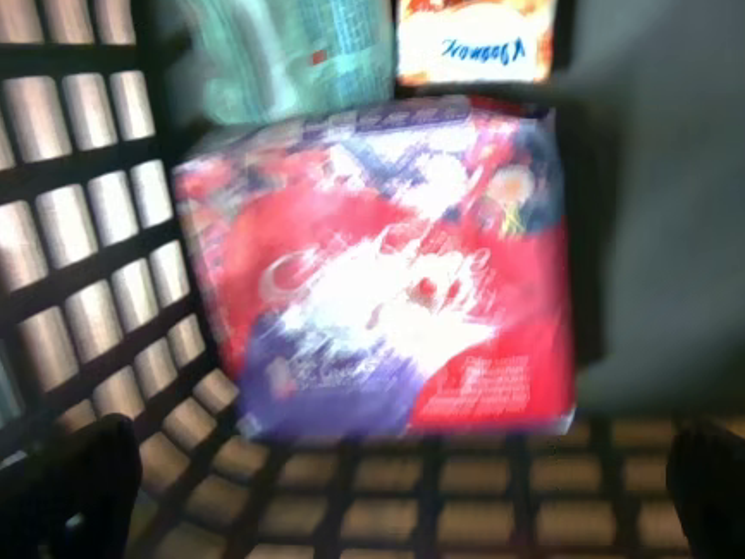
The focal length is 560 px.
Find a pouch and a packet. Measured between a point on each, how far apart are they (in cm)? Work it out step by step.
Pouch: pixel (387, 267), depth ≈ 19.3 cm
Packet: pixel (276, 9), depth ≈ 17.7 cm
Offset across the image ≈ 9.0 cm
Depth offset = 19.3 - 17.7 = 1.6 cm
Straight-line distance = √(offset across the image² + depth offset²) = √(9.0² + 1.6²) = 9.1 cm
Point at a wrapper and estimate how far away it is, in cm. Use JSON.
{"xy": [474, 9], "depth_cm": 18.7}
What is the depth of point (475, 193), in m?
0.18
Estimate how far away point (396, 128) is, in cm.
18.0
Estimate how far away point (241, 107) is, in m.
0.20
